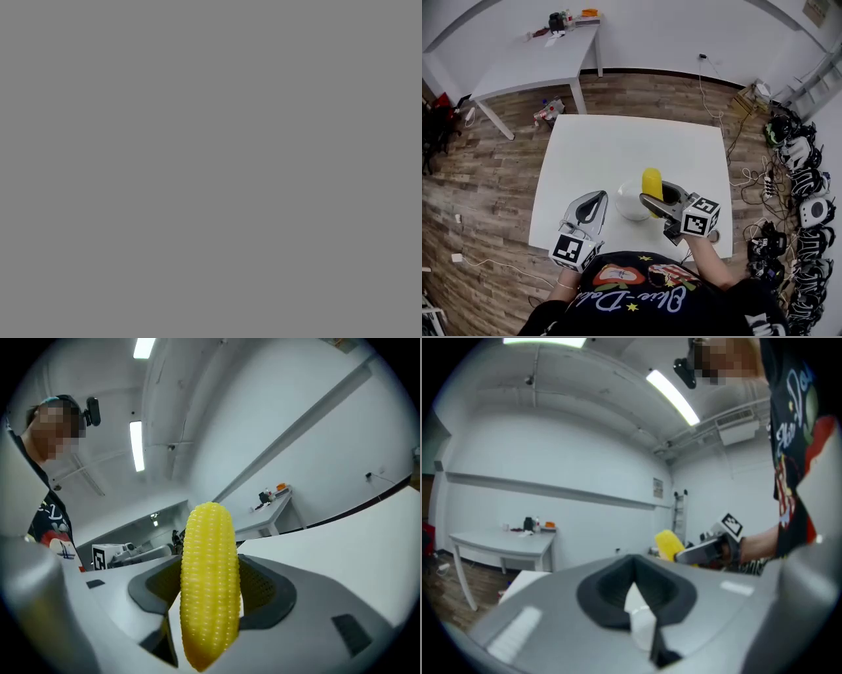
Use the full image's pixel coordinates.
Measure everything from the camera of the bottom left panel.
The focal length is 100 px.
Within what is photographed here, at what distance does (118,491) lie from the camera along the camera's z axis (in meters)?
2.495

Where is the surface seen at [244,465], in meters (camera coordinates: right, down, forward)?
(0.626, -0.724, 1.704)

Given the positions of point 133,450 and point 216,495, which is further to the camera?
point 216,495

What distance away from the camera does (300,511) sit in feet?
4.153

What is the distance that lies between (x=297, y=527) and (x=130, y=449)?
3.884 meters

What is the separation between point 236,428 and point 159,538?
4678mm

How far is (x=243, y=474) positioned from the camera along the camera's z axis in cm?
188.1

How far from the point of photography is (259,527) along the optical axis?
2.938ft

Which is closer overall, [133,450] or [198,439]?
[133,450]

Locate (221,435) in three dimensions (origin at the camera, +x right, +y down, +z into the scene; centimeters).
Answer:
(22.5, -142.1, 177.9)

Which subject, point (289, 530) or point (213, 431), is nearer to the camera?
point (289, 530)

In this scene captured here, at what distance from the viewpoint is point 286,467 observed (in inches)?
48.84

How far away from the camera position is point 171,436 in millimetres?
2180

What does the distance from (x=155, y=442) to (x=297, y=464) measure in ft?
9.861

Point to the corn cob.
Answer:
(209, 580)

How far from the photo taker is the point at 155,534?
157.39 inches

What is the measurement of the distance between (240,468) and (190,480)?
2.018 m

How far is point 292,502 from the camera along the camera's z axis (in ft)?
4.306
